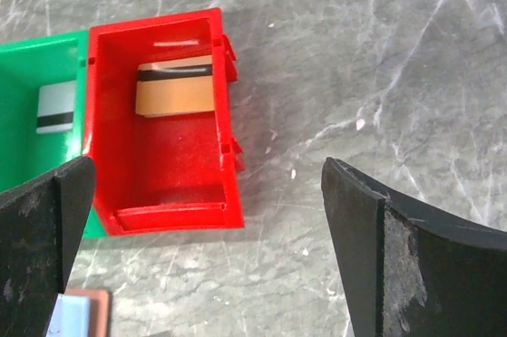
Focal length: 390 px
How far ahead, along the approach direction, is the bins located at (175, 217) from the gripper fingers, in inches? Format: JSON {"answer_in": 2.5}
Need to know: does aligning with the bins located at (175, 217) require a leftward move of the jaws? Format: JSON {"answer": true}
